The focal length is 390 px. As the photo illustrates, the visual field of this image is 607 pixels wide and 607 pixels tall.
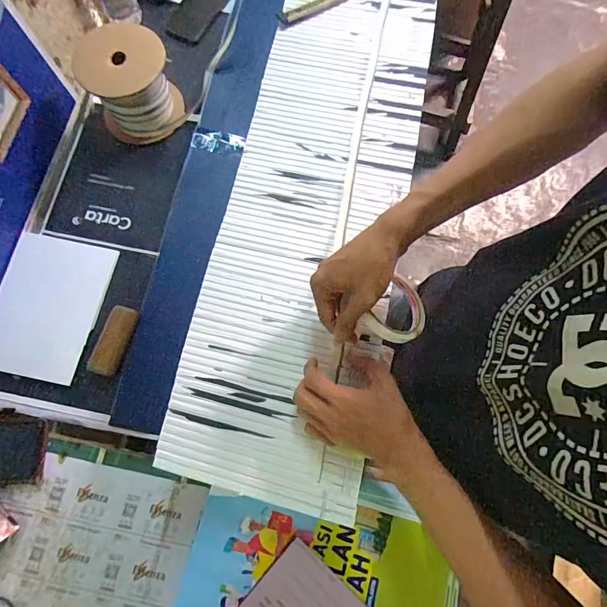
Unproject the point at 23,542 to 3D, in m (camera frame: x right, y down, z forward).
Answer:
(-0.382, 0.326, 0.534)

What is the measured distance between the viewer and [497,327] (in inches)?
13.31

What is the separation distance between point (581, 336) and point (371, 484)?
1.103 ft

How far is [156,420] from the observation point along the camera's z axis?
0.617 meters

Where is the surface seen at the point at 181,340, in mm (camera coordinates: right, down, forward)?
(-201, 61, 648)

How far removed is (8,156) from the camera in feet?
2.050

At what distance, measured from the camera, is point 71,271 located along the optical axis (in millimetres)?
676

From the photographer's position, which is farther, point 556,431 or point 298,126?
point 298,126

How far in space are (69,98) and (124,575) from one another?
0.807m

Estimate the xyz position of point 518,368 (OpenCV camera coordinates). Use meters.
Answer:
(0.163, 0.049, 0.297)

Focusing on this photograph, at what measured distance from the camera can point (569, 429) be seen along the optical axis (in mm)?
247

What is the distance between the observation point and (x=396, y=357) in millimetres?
491

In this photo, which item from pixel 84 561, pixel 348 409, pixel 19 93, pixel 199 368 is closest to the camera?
pixel 348 409

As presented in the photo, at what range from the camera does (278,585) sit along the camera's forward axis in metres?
0.457

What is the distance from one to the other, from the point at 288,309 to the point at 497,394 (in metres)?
0.248

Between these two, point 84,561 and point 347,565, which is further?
point 84,561

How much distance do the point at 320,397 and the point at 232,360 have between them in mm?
119

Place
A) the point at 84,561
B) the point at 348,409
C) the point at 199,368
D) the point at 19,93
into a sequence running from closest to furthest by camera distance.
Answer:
1. the point at 348,409
2. the point at 199,368
3. the point at 84,561
4. the point at 19,93

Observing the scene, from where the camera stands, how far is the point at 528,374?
0.937ft

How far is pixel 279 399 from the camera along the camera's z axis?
1.484ft

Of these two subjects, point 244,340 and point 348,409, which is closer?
point 348,409

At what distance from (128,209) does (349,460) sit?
1.873 ft

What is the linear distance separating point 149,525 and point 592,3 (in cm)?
292.2
